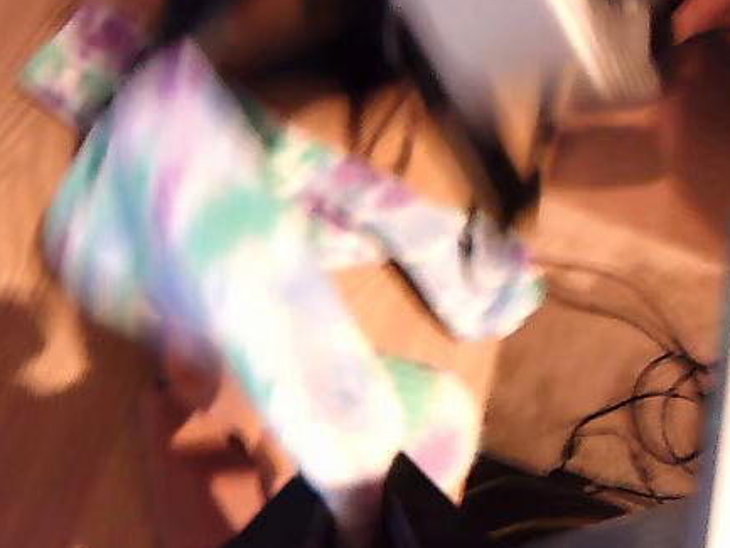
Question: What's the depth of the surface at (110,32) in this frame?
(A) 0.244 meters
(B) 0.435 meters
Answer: B

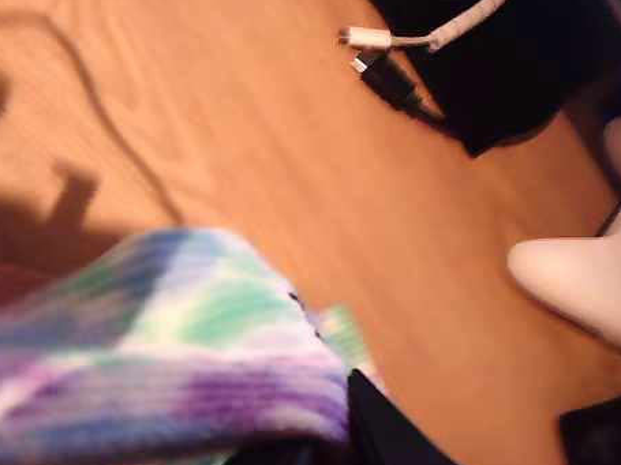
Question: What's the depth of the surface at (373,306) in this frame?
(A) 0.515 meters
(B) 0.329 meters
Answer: B

